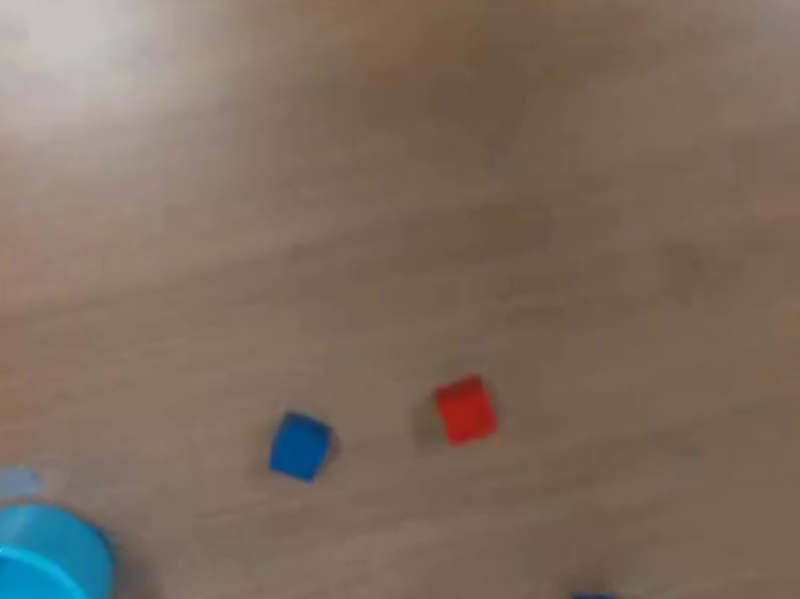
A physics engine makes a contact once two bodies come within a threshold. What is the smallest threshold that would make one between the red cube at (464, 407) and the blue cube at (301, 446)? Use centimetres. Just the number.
6
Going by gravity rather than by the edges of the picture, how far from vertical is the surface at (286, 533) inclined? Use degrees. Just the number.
90
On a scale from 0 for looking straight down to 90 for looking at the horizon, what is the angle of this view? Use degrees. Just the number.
12
